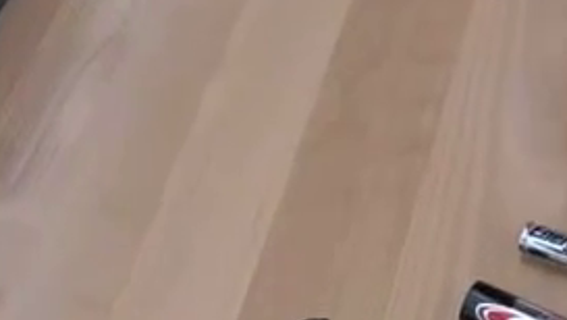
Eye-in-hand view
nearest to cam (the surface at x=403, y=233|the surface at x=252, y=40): surface at x=403, y=233
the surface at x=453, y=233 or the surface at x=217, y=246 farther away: surface at x=217, y=246
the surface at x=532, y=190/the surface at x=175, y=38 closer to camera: surface at x=532, y=190
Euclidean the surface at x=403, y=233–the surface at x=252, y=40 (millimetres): 110
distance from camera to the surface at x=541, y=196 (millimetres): 200
